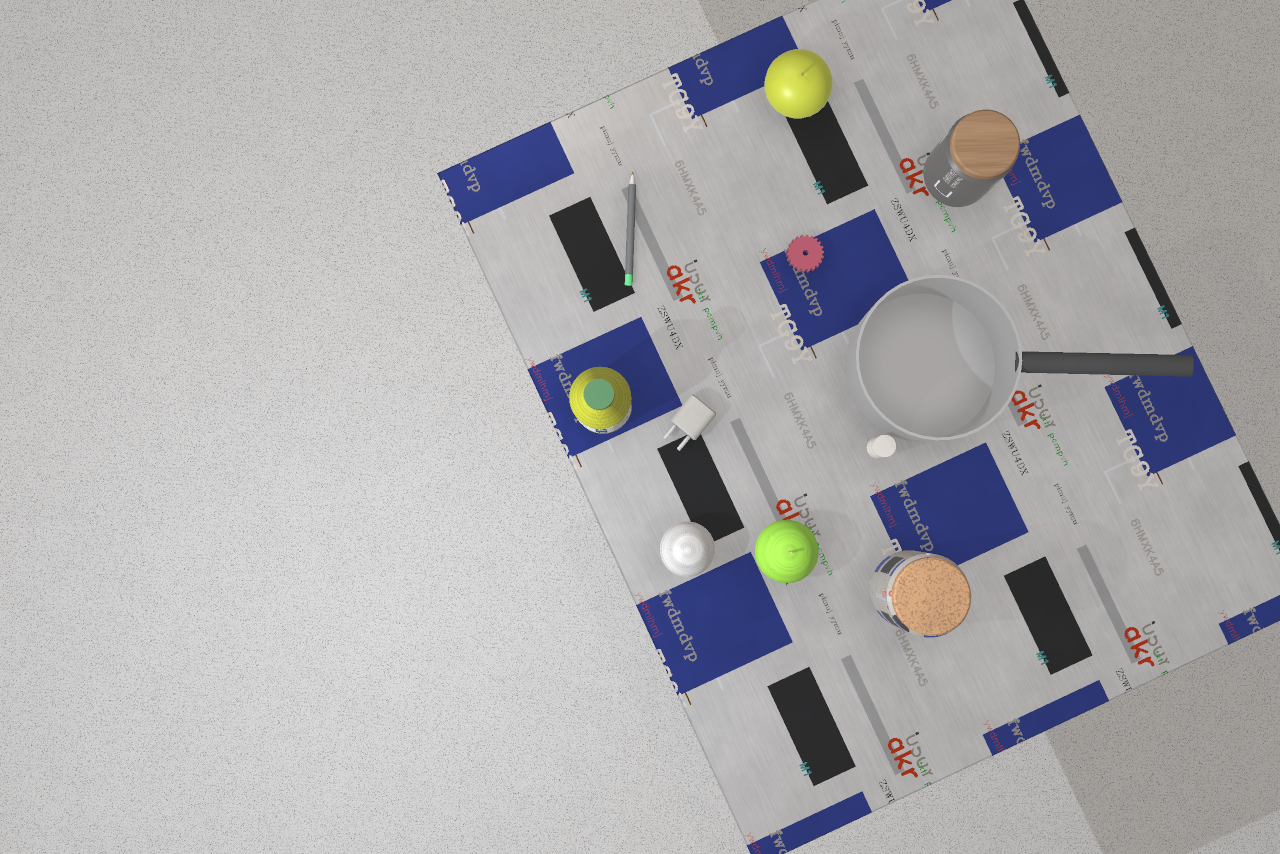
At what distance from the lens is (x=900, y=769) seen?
5.028ft

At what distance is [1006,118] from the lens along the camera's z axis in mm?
1429

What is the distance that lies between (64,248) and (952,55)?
1429mm

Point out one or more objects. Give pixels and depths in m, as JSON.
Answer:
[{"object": "jar", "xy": [972, 158], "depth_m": 1.427}]

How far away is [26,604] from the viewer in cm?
222.3

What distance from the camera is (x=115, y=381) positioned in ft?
7.354

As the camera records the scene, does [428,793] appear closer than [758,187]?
No

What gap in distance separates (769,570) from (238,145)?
1.239 meters

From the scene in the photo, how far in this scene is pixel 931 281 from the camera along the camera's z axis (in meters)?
1.485

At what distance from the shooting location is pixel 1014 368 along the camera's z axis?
4.839 feet

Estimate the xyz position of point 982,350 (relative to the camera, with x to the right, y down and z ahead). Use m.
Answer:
(0.372, -0.083, 1.553)

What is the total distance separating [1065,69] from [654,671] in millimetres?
1148

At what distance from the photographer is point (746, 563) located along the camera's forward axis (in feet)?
5.069

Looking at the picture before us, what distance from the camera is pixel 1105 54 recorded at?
7.431 feet

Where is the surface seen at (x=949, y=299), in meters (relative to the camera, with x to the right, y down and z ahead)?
(0.337, -0.139, 1.556)

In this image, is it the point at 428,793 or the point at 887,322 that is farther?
the point at 428,793

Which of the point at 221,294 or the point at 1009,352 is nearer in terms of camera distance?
the point at 1009,352

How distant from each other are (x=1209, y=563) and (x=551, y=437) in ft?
3.380
